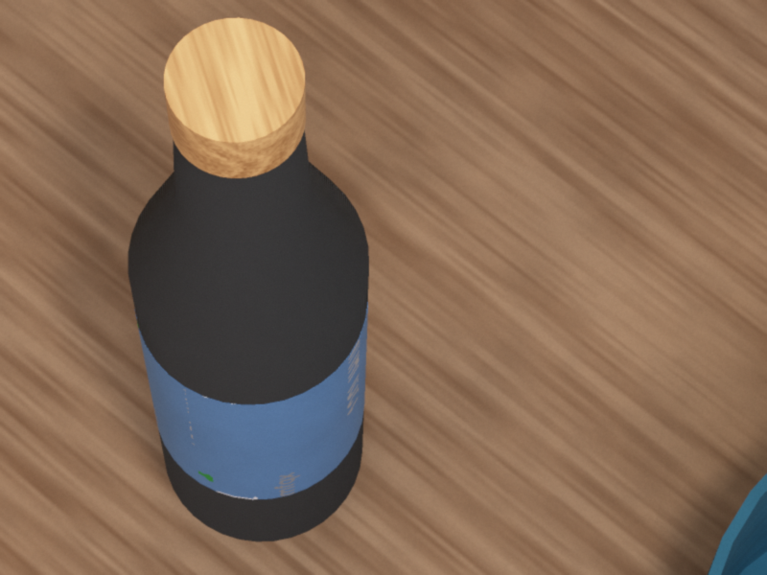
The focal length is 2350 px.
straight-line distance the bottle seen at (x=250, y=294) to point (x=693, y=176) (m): 0.239
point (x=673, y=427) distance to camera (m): 0.716
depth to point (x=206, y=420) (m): 0.609
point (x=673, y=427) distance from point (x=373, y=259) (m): 0.107
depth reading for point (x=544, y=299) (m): 0.732
